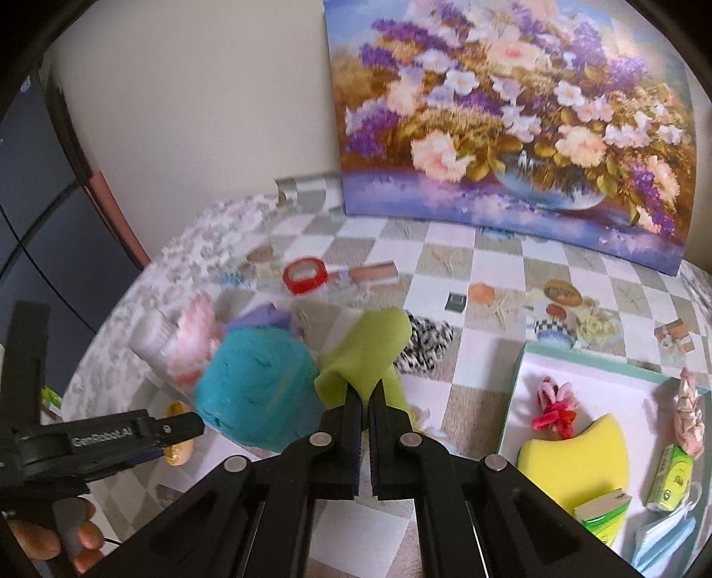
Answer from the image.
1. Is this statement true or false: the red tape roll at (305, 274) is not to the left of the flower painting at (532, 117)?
false
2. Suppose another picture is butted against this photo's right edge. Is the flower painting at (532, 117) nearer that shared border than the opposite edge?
yes
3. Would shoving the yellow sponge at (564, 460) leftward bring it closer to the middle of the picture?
yes
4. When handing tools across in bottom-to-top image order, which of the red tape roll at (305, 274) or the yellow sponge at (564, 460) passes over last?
the red tape roll
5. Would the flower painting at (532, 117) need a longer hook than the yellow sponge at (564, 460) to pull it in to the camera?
yes
